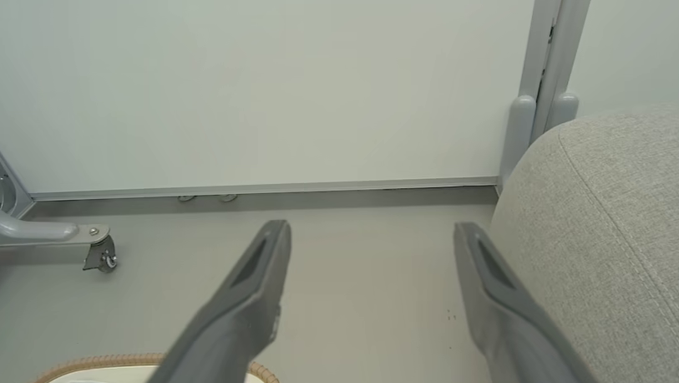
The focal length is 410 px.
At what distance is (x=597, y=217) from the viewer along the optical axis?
30.0cm

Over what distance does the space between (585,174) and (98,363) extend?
0.51 m

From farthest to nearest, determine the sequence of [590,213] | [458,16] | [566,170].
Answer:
[458,16] > [566,170] > [590,213]

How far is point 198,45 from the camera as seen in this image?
63.7 centimetres

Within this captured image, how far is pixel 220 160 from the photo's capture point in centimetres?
76.5

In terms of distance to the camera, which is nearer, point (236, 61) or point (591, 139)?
point (591, 139)

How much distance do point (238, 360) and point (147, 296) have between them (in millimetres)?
715

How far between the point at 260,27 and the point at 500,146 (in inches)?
17.36

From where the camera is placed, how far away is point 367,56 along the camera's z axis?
0.63 m

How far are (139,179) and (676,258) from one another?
0.82m

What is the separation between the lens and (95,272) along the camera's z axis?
2.507ft

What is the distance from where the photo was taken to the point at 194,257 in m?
0.77

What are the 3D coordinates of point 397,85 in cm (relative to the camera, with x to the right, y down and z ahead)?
(9.4, -16.9, 65.5)

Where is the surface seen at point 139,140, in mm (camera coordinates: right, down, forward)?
(-358, -90, 749)

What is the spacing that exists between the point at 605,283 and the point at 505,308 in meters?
0.24

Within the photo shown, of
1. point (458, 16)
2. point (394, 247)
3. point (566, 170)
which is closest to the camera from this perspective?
point (566, 170)

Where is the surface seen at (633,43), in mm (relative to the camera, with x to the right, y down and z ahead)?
(440, -221, 590)

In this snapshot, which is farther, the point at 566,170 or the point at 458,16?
the point at 458,16

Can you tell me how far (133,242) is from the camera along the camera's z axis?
0.82 meters

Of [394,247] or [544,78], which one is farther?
[394,247]

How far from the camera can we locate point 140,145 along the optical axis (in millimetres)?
755

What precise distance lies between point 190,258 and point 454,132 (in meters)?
0.53

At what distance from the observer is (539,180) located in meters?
0.38
